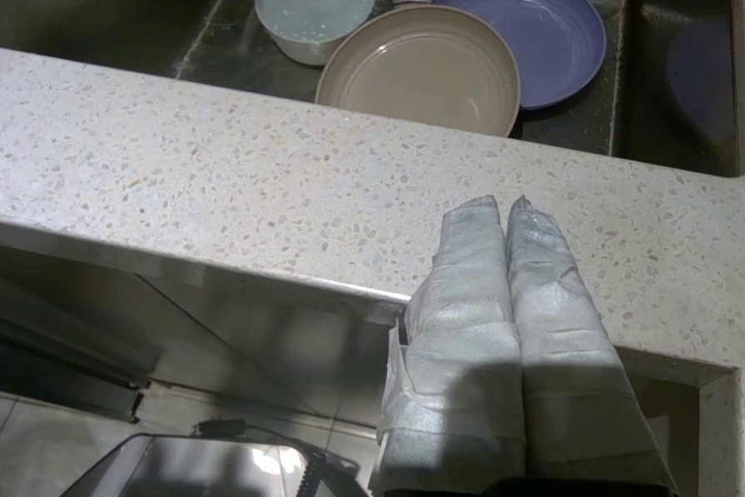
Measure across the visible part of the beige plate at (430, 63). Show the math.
True size ≈ 17.9 cm
Edge pixels: (339, 47), (518, 79)
Size in the image = √((518 - 339)² + (79 - 47)²) = 182 px
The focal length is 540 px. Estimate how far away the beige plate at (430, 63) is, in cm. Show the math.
Distance from the camera = focal length · true size / size in the image = 540 · 17.9 / 182 = 53.1 cm
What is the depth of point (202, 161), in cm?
26.4
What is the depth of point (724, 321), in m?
0.235
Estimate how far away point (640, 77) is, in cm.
51.0
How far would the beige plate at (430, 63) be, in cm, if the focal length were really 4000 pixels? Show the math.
Distance from the camera = focal length · true size / size in the image = 4000 · 17.9 / 182 = 393.4 cm
